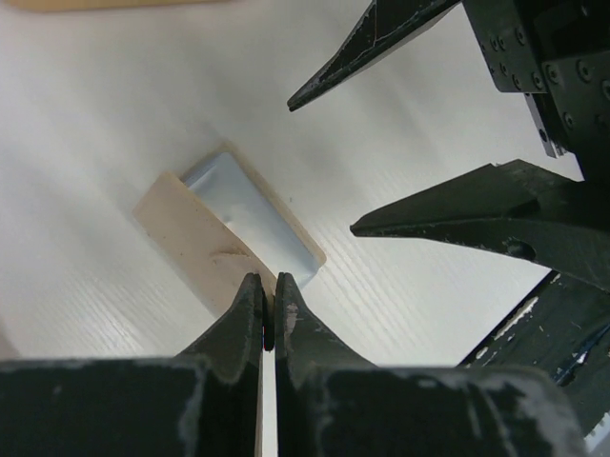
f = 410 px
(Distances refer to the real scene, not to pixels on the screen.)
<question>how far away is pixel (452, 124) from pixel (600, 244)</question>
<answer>It comes to 21.3 centimeters.</answer>
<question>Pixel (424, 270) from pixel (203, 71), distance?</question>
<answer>Roughly 20.2 centimeters.</answer>
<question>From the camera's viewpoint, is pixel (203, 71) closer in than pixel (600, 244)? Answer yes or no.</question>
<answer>no</answer>
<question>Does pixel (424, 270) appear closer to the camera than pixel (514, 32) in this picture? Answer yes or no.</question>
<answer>no</answer>
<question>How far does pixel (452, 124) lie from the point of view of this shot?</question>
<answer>It's 30.3 centimeters away.</answer>
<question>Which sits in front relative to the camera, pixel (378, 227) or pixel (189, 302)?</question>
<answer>pixel (378, 227)</answer>
